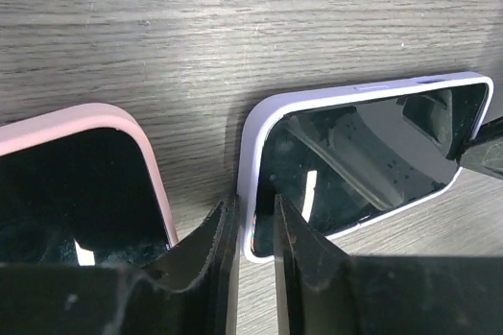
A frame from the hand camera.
In the left-right direction, the pink case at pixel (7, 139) is displaced from the claw by 5.8 cm left.
